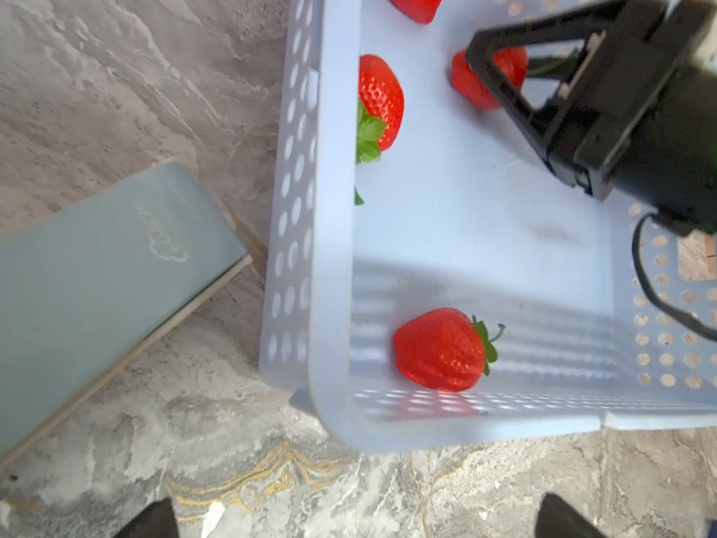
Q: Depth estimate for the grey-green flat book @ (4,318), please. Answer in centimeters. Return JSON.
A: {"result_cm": 7.4}
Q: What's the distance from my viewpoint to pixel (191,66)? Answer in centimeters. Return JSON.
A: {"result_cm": 15.9}
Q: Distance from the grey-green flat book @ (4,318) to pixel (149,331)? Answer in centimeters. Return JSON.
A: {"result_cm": 2.7}
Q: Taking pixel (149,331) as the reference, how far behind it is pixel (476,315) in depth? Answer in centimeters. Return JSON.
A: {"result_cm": 13.7}
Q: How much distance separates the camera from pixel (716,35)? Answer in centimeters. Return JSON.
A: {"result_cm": 17.1}
